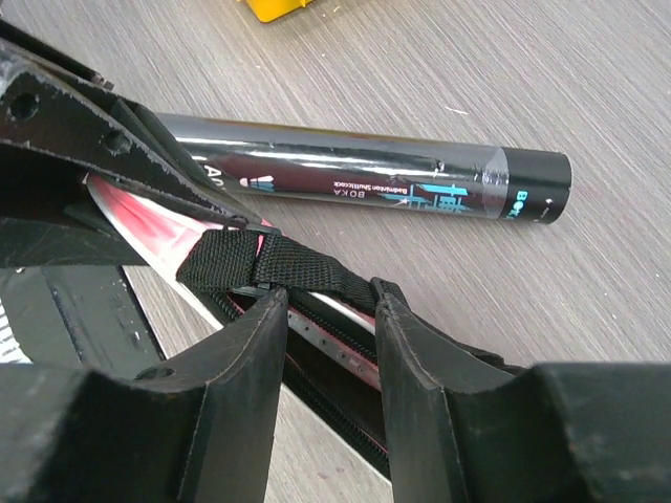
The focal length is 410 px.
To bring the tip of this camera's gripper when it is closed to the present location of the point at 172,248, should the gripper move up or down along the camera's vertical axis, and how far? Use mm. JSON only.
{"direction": "up", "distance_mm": 19}

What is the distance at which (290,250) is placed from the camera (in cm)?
15.0

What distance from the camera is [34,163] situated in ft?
0.477

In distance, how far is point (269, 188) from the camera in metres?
0.365

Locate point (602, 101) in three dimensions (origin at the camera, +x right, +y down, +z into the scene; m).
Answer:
(0.290, -0.164, 0.444)

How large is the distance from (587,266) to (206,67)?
44.5 centimetres

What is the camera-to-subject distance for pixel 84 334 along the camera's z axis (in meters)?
0.364

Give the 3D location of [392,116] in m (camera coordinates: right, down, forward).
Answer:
(0.059, -0.142, 0.434)

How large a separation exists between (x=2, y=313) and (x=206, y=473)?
1.346 feet

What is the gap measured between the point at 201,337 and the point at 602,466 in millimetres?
371

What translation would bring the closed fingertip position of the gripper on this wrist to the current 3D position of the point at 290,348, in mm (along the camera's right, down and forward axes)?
(-14, 18, 1)

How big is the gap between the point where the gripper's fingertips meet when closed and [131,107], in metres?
0.125

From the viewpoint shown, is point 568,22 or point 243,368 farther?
point 568,22

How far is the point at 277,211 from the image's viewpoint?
402 millimetres

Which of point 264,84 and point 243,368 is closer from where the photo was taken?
point 243,368

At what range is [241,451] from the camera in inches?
3.16

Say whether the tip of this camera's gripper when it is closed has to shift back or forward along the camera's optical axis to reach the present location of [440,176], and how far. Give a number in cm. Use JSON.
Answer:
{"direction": "forward", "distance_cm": 19.8}

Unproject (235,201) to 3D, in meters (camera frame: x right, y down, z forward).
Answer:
(-0.049, -0.024, 0.197)

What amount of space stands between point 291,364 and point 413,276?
0.254 metres

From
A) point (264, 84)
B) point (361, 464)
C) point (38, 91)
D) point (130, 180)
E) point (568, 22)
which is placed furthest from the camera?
point (568, 22)

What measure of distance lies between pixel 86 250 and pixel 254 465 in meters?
0.104

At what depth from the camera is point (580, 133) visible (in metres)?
0.433

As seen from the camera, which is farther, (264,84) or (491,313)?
(264,84)

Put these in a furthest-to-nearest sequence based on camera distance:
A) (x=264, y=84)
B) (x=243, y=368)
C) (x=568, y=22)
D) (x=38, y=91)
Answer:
(x=568, y=22) → (x=264, y=84) → (x=38, y=91) → (x=243, y=368)

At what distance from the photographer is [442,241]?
39.7 cm

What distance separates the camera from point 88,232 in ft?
0.479

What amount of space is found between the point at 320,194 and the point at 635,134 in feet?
1.143
